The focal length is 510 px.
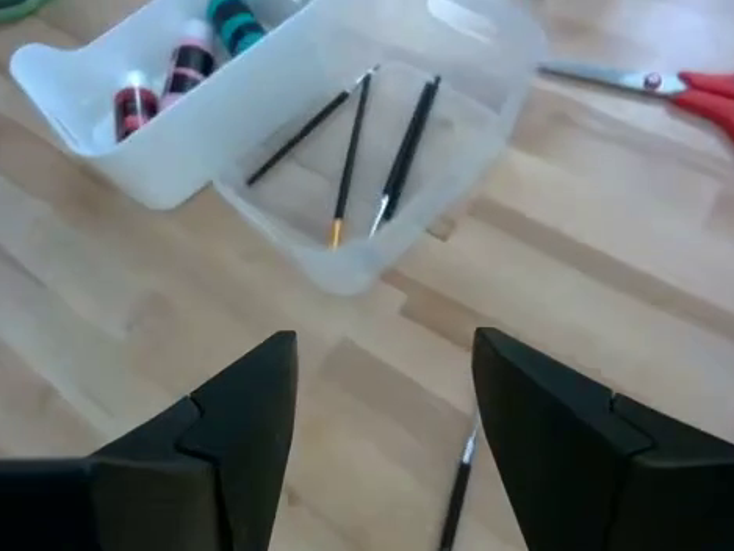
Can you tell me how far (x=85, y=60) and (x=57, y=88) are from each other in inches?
1.26

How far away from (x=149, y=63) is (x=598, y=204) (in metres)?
0.354

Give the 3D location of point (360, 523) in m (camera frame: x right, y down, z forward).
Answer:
(-0.004, 0.136, 0.281)

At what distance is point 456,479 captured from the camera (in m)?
0.283

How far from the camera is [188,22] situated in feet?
1.331

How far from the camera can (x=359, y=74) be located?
0.404 meters

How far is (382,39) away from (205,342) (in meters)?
0.279

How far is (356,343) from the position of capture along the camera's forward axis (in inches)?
12.55

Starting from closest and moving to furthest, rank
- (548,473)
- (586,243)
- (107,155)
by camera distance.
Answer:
(548,473) → (107,155) → (586,243)

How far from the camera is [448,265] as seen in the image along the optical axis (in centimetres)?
33.2

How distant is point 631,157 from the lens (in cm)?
35.0

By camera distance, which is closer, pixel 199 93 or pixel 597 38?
pixel 199 93

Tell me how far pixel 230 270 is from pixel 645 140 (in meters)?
0.299

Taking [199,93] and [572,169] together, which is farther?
[572,169]

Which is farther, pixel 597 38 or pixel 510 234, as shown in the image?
pixel 597 38

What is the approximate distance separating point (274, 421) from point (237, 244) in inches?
11.33

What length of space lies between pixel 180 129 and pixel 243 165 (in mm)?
66

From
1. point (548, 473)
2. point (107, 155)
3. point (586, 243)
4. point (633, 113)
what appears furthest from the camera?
point (633, 113)

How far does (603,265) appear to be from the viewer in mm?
322

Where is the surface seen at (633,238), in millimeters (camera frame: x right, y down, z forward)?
(168, -23, 328)

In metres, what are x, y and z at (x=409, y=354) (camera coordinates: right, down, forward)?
(0.025, 0.048, 0.313)

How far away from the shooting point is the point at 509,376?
0.292 ft

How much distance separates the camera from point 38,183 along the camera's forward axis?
1.316 feet
